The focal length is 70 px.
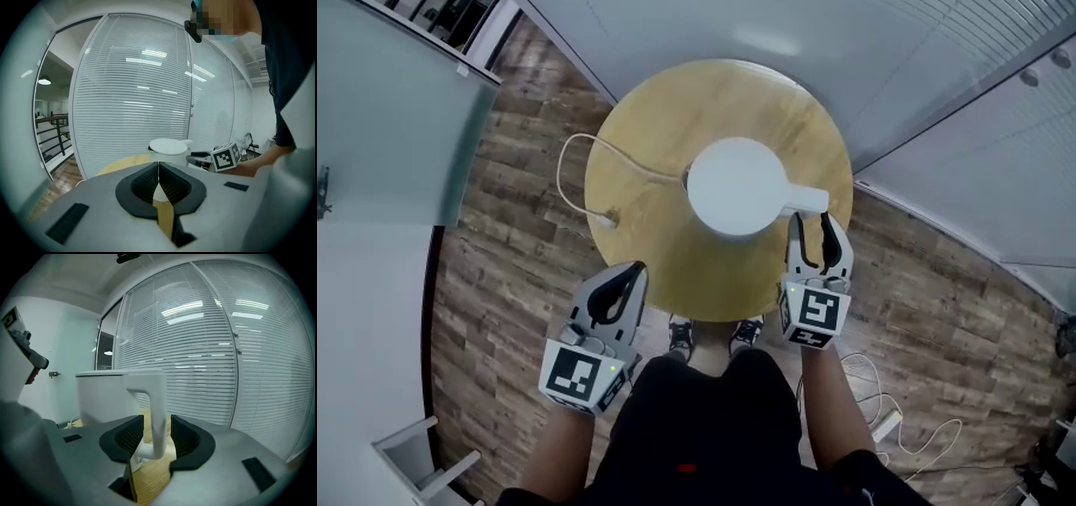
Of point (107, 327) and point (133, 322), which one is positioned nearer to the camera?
point (133, 322)

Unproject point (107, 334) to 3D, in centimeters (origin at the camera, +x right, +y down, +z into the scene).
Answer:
(-141.9, -126.9, 171.6)

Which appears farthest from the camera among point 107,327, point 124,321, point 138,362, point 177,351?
point 107,327

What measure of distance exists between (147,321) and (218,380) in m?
0.75

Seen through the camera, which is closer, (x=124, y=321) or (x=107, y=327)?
(x=124, y=321)

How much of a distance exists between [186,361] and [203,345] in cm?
14.5

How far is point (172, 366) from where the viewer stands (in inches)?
19.59

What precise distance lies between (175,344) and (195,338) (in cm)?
13.7

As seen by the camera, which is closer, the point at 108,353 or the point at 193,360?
the point at 193,360

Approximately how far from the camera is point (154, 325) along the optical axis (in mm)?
565

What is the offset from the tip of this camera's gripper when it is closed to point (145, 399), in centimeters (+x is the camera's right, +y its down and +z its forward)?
(-9.7, 12.3, 51.9)

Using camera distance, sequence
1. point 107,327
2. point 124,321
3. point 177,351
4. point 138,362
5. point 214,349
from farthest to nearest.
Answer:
point 107,327 > point 124,321 > point 138,362 > point 177,351 > point 214,349

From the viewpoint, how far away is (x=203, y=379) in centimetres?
40.0

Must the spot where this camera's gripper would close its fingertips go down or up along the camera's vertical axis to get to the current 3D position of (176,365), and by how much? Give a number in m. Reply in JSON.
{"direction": "up", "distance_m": 0.141}

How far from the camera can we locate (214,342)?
35.3 centimetres

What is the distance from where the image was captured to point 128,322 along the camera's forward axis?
739mm

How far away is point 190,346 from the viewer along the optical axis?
0.43 meters

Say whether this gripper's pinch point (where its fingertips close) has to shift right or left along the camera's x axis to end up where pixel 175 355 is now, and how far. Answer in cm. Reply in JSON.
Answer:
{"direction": "right", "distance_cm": 13.3}

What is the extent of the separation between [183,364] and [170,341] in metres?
0.20

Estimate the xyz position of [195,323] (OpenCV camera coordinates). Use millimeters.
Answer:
(264, -375, 399)

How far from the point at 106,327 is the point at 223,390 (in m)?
2.56

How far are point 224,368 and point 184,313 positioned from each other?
47.0 cm

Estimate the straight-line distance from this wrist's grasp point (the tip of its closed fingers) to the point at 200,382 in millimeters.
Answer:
404

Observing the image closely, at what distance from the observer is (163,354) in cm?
53.1

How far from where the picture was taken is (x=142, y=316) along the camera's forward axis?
2.065 ft

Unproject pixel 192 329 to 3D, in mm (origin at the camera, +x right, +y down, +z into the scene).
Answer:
(236, -329, 418)

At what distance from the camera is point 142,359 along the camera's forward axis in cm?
62.7
